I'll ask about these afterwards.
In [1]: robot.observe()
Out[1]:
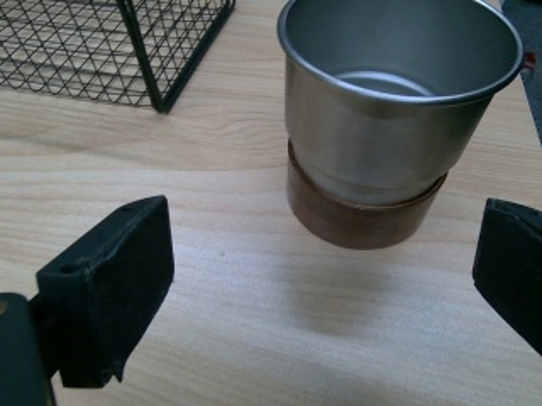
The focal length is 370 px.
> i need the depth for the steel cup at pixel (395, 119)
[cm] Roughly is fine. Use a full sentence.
The scene depth at the steel cup at pixel (395, 119) is 10 centimetres.
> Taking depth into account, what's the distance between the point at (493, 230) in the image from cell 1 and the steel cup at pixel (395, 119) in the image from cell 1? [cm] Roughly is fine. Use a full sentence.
The distance from the point at (493, 230) in the image from cell 1 to the steel cup at pixel (395, 119) in the image from cell 1 is 4 centimetres.
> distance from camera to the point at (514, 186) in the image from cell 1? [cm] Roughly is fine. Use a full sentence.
The distance between the lens and the point at (514, 186) in the image from cell 1 is 18 centimetres.
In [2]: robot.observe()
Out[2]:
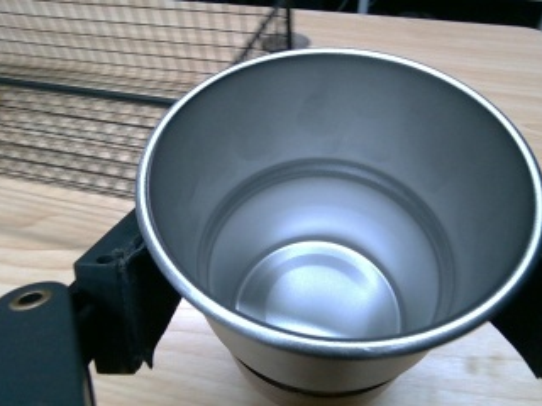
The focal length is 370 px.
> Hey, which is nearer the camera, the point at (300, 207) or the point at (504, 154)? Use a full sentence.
Of the point at (300, 207) and the point at (504, 154), the one in front from the camera's view is the point at (504, 154).
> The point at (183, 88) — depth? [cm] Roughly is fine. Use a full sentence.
The point at (183, 88) is at a depth of 31 centimetres.
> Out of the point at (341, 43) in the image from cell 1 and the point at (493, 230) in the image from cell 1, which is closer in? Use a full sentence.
Between the point at (341, 43) in the image from cell 1 and the point at (493, 230) in the image from cell 1, the one closer to the camera is the point at (493, 230) in the image from cell 1.
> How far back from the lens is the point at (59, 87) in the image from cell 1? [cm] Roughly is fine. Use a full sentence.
The point at (59, 87) in the image from cell 1 lies at roughly 24 centimetres from the camera.
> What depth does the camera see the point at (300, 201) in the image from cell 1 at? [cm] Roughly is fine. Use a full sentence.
The scene depth at the point at (300, 201) in the image from cell 1 is 16 centimetres.
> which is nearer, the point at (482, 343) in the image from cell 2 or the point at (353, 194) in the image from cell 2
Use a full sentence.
Of the two, the point at (482, 343) in the image from cell 2 and the point at (353, 194) in the image from cell 2, the one nearest the camera is the point at (353, 194) in the image from cell 2.
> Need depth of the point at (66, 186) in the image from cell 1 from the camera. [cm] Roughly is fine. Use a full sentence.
The camera sees the point at (66, 186) in the image from cell 1 at a depth of 19 centimetres.
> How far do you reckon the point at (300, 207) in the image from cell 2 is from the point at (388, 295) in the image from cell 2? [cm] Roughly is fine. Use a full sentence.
The segment joining the point at (300, 207) in the image from cell 2 and the point at (388, 295) in the image from cell 2 has a length of 4 centimetres.
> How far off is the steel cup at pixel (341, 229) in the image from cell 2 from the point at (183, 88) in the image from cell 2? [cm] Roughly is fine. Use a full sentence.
Between the point at (183, 88) in the image from cell 2 and the steel cup at pixel (341, 229) in the image from cell 2, the distance is 24 centimetres.
